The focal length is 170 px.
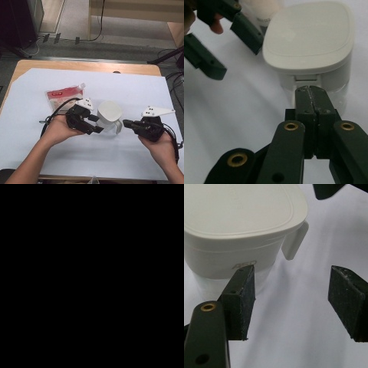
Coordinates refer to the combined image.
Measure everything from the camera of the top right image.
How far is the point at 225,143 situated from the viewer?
9.13 inches

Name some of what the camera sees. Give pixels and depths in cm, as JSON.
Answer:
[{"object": "jug", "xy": [310, 36], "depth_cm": 13.4}]

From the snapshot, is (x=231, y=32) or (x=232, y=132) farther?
(x=231, y=32)

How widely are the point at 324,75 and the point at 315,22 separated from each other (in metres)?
0.056

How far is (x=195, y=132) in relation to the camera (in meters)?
0.259

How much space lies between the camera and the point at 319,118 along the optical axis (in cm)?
7.7

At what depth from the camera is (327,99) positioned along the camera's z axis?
9.1cm

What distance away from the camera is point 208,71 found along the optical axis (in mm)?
148

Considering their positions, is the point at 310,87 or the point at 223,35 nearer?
the point at 310,87

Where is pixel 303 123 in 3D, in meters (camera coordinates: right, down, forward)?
(0.013, 0.015, 0.079)

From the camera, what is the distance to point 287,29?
0.146 meters

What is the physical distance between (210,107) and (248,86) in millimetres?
67

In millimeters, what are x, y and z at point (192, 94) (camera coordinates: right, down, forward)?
(-143, 5, 307)

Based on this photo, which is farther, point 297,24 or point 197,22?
point 197,22

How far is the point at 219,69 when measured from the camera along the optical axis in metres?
0.144

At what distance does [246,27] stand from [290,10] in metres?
0.047

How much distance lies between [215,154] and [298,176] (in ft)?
0.680

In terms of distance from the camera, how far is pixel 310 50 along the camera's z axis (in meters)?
0.126
